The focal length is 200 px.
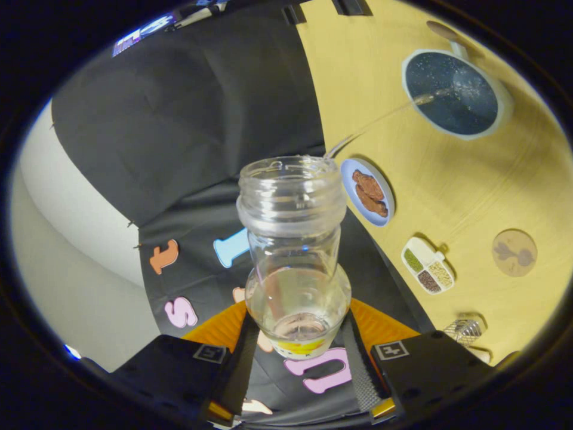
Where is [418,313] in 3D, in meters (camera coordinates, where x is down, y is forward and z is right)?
(0.416, 0.514, 0.480)

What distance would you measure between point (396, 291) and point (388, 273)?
3.27 inches

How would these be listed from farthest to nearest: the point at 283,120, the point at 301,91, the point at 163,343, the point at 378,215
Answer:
the point at 283,120 > the point at 301,91 > the point at 378,215 > the point at 163,343

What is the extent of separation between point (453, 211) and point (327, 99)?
0.398 metres

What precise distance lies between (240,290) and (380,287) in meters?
0.589

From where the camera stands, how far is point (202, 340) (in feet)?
0.257

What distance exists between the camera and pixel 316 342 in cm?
9.5

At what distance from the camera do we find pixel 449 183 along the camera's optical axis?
0.214 metres

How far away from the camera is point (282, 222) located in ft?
0.233

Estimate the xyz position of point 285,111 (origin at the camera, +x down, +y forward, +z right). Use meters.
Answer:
(-0.591, 0.856, -0.019)

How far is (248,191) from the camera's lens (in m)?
0.073

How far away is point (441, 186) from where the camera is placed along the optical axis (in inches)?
9.19

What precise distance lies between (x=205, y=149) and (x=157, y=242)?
2.726ft

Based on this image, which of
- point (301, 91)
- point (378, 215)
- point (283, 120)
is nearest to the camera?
point (378, 215)

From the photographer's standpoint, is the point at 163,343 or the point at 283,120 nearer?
the point at 163,343

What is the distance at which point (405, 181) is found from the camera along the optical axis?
320mm

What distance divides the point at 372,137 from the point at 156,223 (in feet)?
4.902

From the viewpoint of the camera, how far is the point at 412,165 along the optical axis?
279 mm

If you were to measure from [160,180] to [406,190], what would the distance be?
1.238 meters

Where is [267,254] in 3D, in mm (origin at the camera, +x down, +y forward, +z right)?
(19, 82, -8)

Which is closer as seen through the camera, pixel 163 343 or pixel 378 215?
pixel 163 343

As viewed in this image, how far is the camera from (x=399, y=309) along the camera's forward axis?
1.811 ft

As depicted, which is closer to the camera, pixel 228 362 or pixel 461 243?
pixel 228 362
